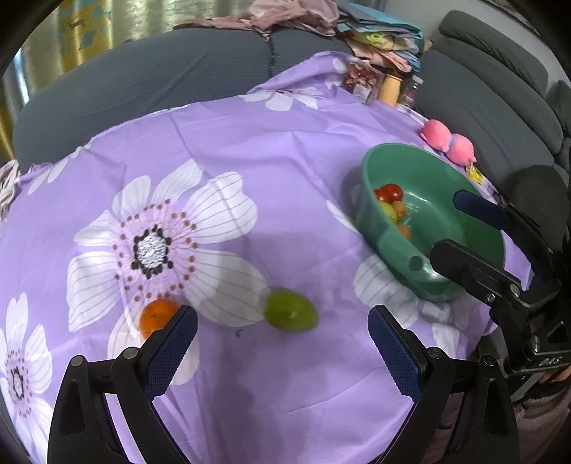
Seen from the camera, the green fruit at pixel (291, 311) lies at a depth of 16.1cm.
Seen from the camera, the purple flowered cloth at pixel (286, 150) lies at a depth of 30.0cm.
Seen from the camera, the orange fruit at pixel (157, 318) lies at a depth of 13.8cm.
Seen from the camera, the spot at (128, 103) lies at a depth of 33.3cm.
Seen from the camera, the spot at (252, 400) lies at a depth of 13.8cm.
